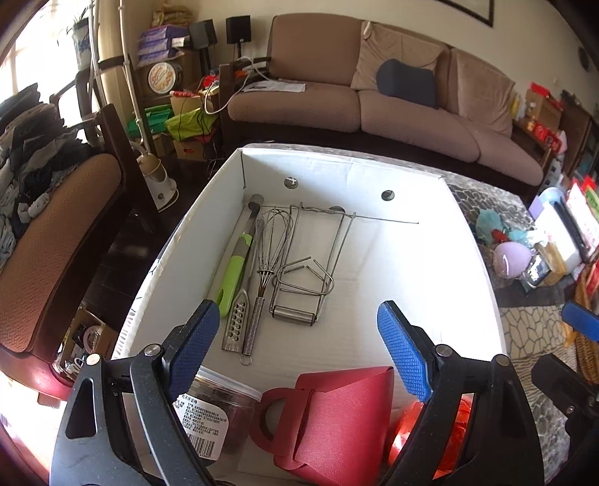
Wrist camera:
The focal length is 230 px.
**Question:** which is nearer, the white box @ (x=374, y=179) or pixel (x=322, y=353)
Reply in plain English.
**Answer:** Between the white box @ (x=374, y=179) and pixel (x=322, y=353), the one closer to the camera is pixel (x=322, y=353).

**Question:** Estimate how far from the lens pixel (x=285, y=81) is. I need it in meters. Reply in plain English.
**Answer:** The range from the camera to pixel (x=285, y=81) is 1.096 meters.

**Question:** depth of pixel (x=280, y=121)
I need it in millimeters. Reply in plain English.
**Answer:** In camera coordinates, pixel (x=280, y=121) has a depth of 912 millimeters.

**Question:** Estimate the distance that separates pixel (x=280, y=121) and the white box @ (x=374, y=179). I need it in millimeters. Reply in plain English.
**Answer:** The 3D distance between pixel (x=280, y=121) and the white box @ (x=374, y=179) comes to 764 millimeters.

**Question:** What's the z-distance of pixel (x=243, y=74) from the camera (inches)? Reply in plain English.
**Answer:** Pixel (x=243, y=74) sits 37.5 inches from the camera.

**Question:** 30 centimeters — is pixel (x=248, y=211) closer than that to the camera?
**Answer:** No

